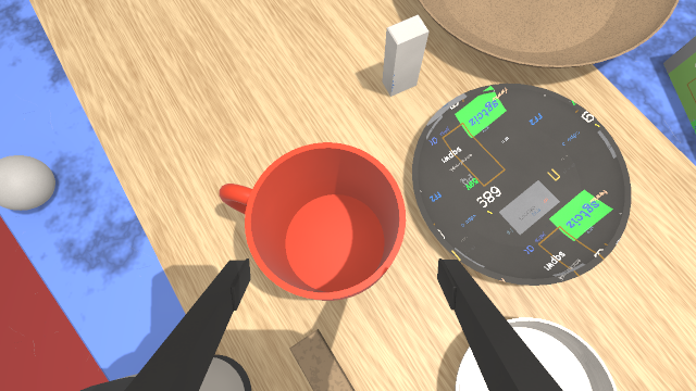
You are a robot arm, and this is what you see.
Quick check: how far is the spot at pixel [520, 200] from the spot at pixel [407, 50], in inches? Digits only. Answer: 5
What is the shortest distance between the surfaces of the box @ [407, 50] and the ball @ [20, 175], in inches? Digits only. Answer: 10
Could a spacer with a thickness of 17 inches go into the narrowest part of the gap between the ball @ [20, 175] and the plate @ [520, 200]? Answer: No.
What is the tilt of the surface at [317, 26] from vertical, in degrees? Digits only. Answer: 90
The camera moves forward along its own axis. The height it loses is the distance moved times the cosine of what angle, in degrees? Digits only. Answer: 17
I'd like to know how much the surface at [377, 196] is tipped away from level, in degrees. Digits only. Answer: 87
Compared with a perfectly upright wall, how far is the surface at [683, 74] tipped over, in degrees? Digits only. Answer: 0
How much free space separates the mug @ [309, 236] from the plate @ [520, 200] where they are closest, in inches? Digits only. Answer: 1
